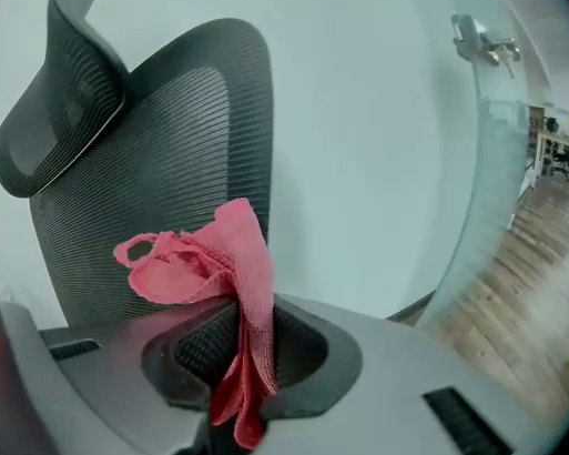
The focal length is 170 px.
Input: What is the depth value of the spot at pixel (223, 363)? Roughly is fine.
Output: Its depth is about 8 centimeters.
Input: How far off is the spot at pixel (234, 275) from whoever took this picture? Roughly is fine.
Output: It's about 9 centimeters away.
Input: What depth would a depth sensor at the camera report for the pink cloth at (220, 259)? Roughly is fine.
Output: The camera is 10 centimeters from the pink cloth at (220, 259).
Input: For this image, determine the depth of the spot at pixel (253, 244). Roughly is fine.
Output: It's about 10 centimeters away.
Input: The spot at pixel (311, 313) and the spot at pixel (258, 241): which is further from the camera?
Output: The spot at pixel (258, 241) lies farther out.
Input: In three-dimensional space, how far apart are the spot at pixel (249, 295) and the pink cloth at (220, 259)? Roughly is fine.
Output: Around 3 centimeters, point to point.
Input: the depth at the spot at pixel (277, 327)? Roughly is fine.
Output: Roughly 9 centimeters from the viewpoint.
